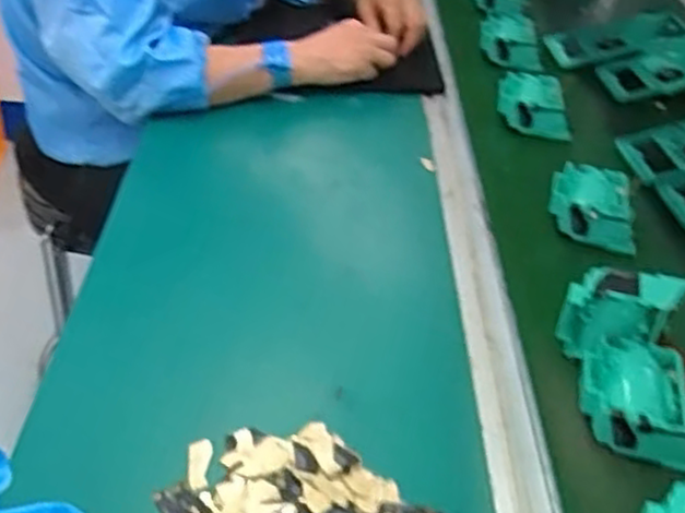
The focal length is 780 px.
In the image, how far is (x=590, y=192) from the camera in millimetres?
723

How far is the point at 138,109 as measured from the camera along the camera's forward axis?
2.651 ft

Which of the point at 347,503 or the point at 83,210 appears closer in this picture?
the point at 347,503

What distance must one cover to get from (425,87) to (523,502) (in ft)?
1.823

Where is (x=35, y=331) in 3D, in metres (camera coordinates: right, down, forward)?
(-0.752, 0.182, 1.899)

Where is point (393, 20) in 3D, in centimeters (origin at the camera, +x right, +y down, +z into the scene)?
(6.1, -28.4, 93.7)

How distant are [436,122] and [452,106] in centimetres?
3.6

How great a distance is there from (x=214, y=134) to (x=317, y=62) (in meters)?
0.138

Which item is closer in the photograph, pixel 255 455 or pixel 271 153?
pixel 255 455

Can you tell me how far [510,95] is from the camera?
0.874 meters

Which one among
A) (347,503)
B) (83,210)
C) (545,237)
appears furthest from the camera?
(83,210)

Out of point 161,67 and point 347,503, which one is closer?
point 347,503

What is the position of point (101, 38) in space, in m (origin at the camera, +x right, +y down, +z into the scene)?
(-0.246, -0.222, 0.786)

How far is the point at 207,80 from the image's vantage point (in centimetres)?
81.0

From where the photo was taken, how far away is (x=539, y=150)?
2.757 ft

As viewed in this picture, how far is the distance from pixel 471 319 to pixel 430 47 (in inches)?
18.06

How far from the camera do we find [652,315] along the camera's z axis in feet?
1.802

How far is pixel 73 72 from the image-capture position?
2.629ft

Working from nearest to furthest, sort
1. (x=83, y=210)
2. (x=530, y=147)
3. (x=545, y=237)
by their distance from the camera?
(x=545, y=237) < (x=530, y=147) < (x=83, y=210)

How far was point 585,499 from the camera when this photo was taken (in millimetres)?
498

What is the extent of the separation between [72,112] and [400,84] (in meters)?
0.398

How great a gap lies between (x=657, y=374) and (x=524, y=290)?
207 millimetres

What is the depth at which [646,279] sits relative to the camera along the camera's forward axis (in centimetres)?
56.0
